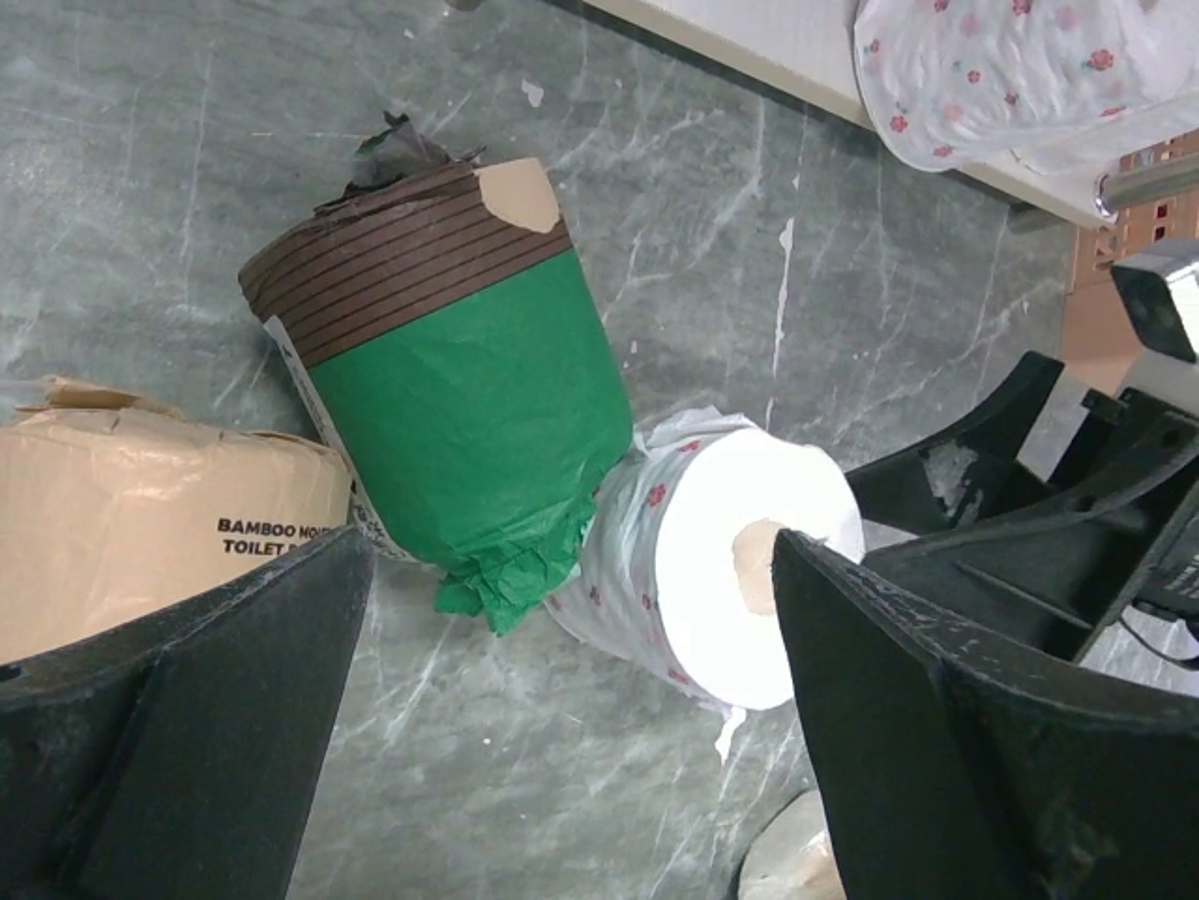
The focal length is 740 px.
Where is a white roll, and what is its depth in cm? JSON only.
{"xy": [671, 595], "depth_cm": 26.4}
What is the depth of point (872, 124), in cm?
41.2
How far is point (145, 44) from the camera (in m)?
0.279
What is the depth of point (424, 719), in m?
0.333
